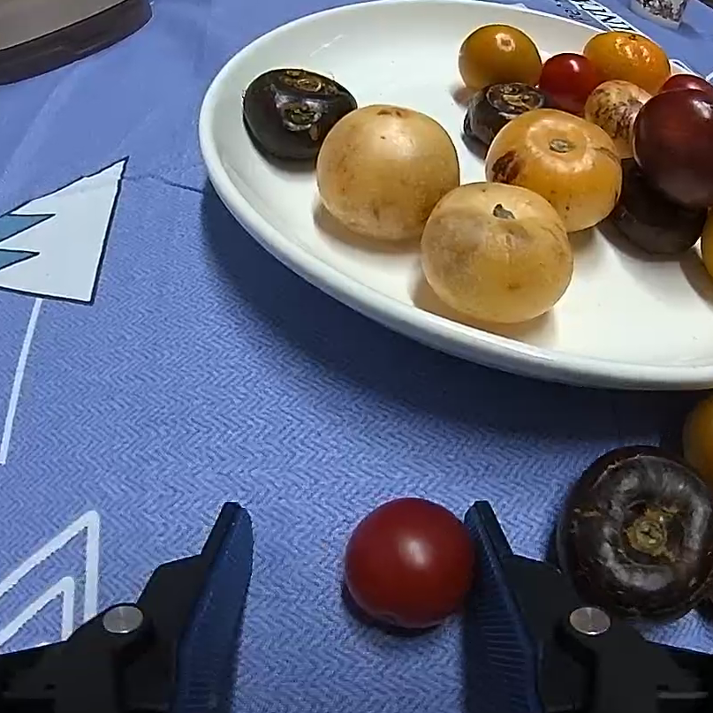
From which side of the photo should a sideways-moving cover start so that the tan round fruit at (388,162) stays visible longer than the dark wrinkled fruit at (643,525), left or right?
right

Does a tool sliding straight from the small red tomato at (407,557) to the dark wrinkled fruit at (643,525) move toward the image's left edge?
no

